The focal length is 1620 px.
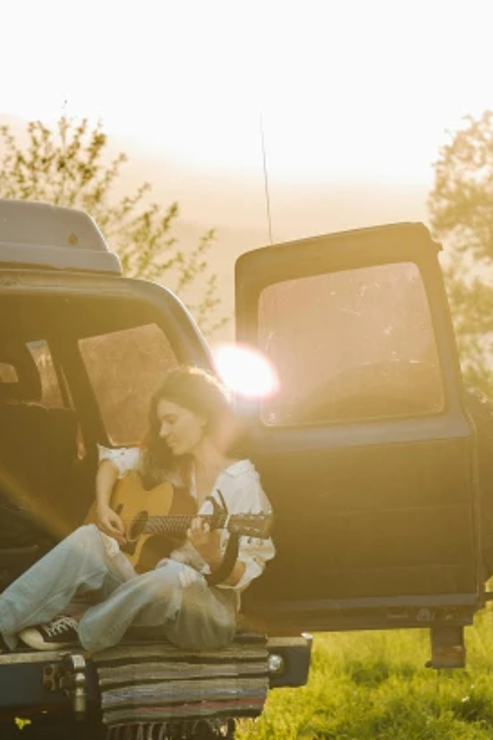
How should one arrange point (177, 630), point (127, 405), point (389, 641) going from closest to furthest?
1. point (177, 630)
2. point (127, 405)
3. point (389, 641)

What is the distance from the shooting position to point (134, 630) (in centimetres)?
541

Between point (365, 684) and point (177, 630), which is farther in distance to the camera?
point (365, 684)

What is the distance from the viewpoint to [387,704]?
8.20m

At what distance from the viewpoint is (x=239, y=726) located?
304 inches

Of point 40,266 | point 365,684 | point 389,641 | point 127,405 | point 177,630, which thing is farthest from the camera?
point 389,641

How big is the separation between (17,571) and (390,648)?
4915 millimetres

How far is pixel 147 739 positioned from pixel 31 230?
90.8 inches

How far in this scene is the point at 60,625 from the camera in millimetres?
5458

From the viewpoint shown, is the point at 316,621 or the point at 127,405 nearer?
the point at 316,621

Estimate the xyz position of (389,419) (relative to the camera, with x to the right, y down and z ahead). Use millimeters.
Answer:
(508, 176, 5785)

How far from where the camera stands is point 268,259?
237 inches

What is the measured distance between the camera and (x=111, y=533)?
5.77m

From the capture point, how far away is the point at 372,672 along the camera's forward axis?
9528mm

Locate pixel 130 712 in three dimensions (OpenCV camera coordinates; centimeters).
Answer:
(-36, 106, 516)

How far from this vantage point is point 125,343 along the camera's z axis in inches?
298

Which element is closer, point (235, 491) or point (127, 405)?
point (235, 491)

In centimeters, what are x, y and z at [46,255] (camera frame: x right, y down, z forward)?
(-79, -46, 646)

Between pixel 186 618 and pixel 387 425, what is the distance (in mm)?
1016

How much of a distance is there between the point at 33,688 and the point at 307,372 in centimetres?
161

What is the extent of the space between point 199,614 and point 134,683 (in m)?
0.32

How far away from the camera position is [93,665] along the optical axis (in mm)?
5212

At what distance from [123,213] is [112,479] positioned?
16.0m
